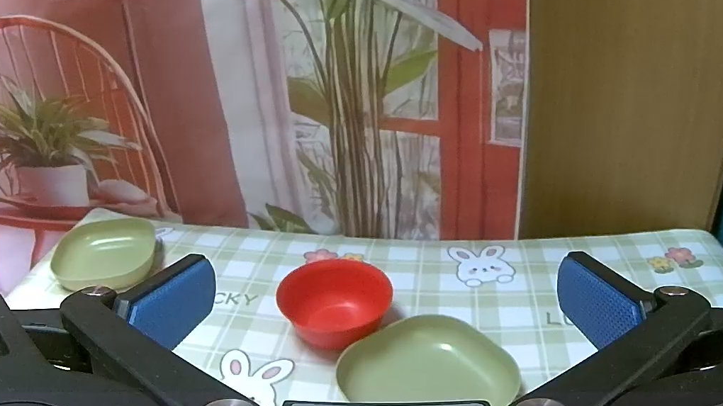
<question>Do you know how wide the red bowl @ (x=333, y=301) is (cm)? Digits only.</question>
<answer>10.8</answer>
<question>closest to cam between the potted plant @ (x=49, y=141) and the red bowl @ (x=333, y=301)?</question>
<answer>red bowl</answer>
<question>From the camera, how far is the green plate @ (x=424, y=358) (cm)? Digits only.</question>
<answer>47.3</answer>
